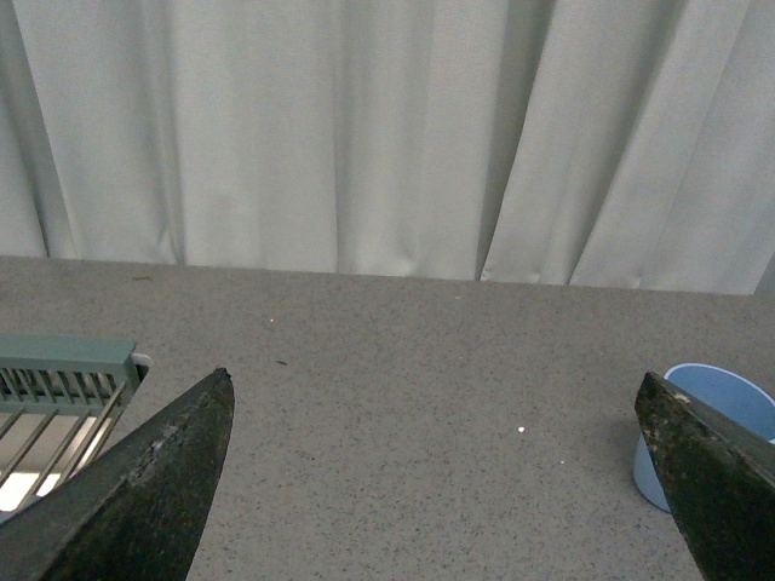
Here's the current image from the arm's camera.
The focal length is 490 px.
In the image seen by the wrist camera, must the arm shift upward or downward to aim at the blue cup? Down
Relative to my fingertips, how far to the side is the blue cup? 26.4 cm to the right
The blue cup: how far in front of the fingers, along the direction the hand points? Approximately 20.1 cm
